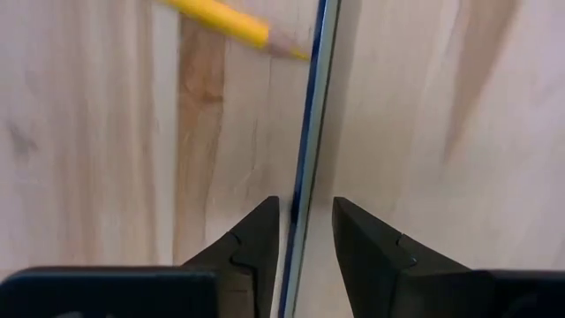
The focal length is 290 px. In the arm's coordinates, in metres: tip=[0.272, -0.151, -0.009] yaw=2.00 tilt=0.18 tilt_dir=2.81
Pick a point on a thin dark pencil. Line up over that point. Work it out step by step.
Thin dark pencil: pixel (306, 132)
Where the gripper would land: (306, 203)
Gap right in the picture ≈ -0.001 m
Gap up in the picture ≈ 0.030 m
Picture right, in the arm's axes = (cos(yaw), sin(yaw)) = (cos(2.00), sin(2.00)) = (-0.416, 0.909)
Picture up, in the arm's axes = (-sin(yaw), cos(yaw)) = (-0.909, -0.416)
Move = gap right · picture right + gap up · picture up = -0.001 · (-0.416, 0.909) + 0.030 · (-0.909, -0.416) = (-0.027, -0.013) m
Target = tip + move = (0.272, -0.151) + (-0.027, -0.013) = (0.245, -0.164) m
Length of the move = √((-0.027)² + (-0.013)²) = 0.030 m
Lined up before the move (within 0.02 m)? 0.030 ≥ 0.02, so no
